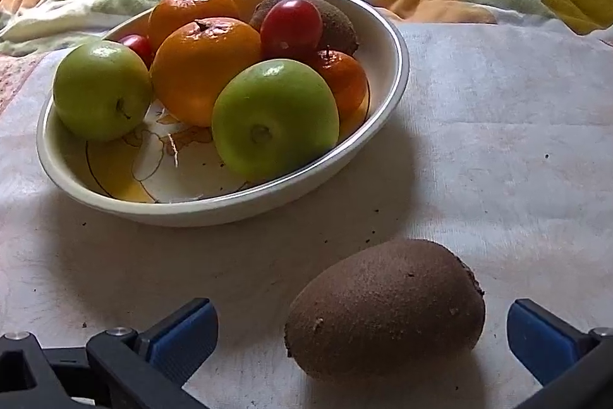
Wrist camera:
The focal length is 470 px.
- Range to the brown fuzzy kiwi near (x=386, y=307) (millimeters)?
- 137 mm.
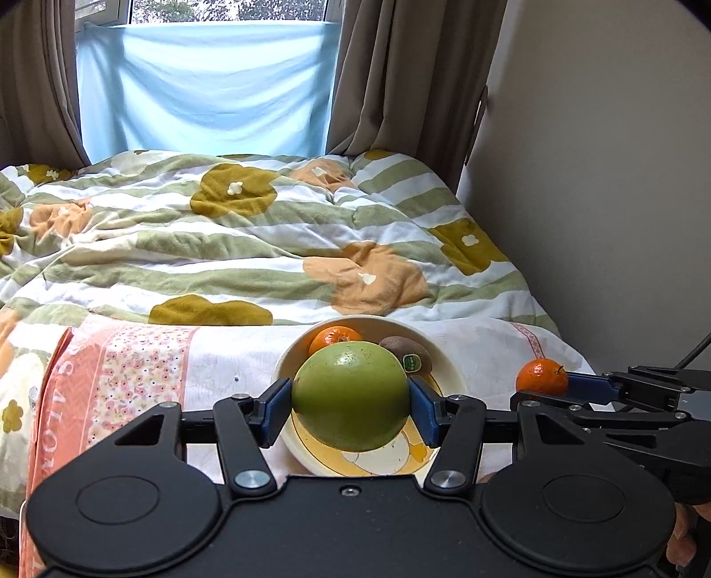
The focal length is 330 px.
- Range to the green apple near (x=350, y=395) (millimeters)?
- 123 mm.
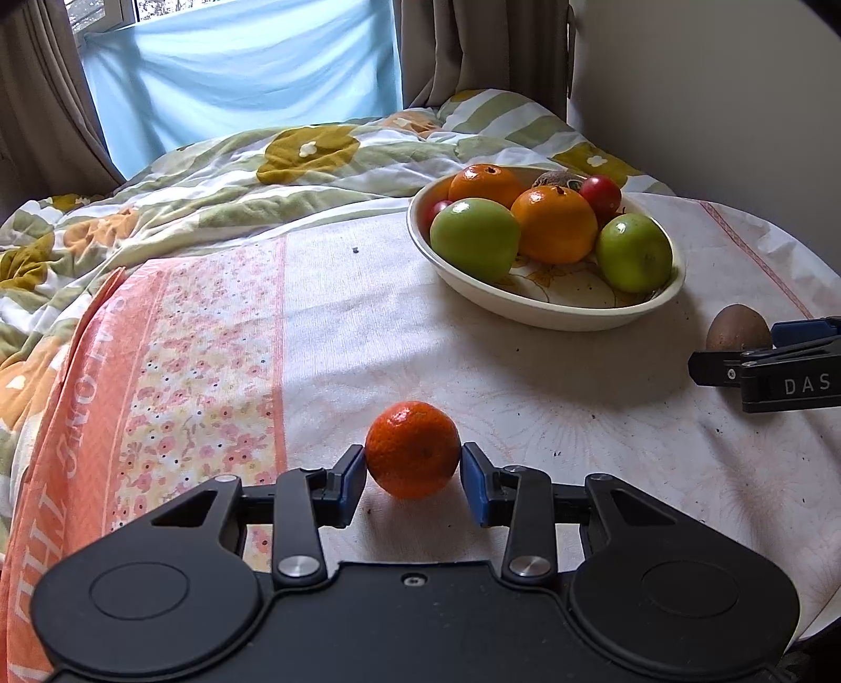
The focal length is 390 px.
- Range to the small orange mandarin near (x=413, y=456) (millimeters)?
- 135 mm.
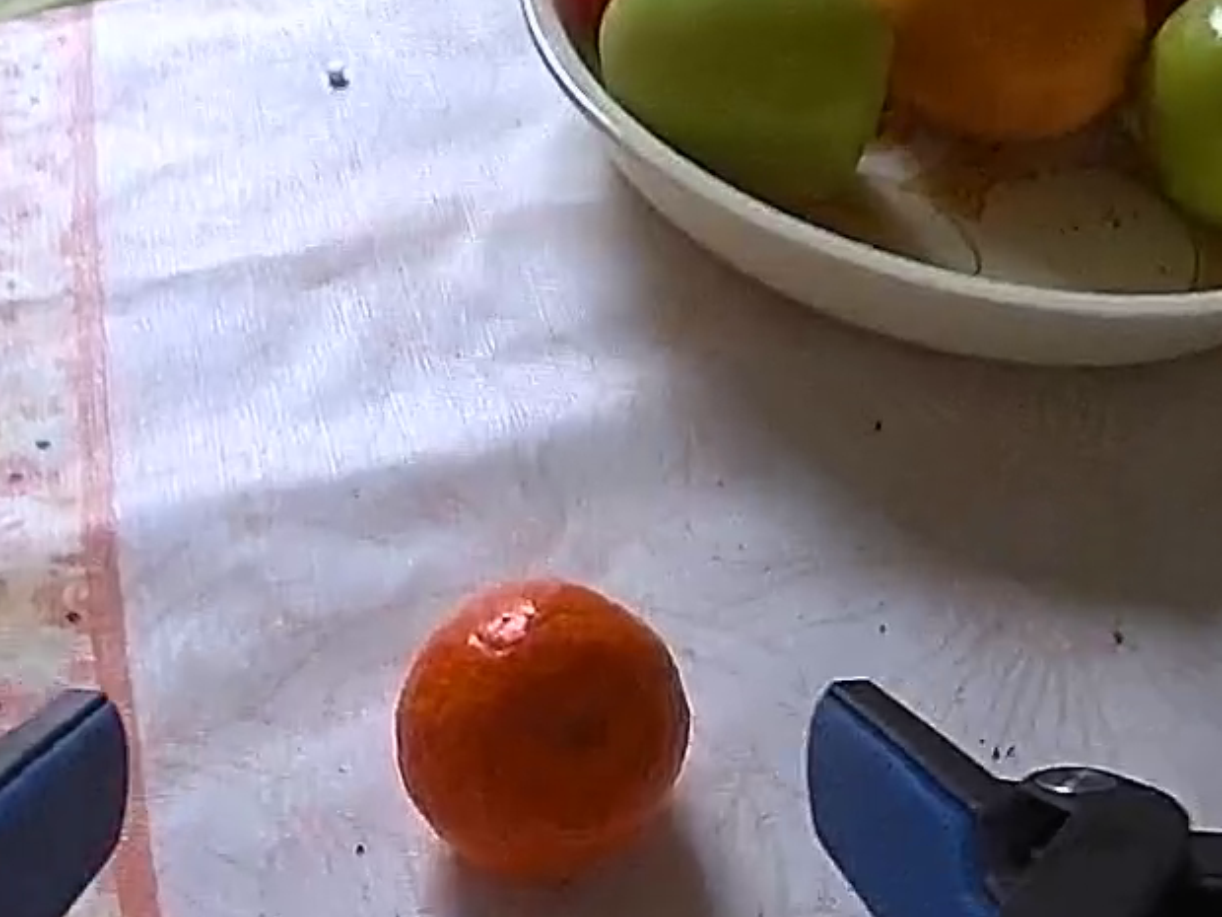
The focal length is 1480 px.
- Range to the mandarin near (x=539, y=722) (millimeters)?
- 181 mm.
